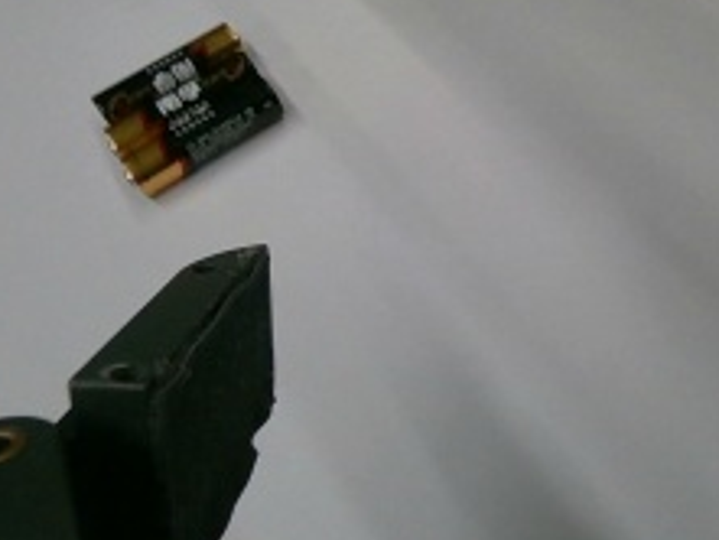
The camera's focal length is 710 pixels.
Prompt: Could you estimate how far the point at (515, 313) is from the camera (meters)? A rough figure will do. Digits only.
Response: 0.17

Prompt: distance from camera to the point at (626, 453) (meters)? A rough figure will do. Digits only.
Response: 0.15

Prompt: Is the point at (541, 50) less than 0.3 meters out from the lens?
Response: Yes

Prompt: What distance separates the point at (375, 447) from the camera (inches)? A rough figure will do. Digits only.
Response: 7

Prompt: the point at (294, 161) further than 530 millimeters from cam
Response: No

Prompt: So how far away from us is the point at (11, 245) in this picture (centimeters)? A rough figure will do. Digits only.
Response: 22

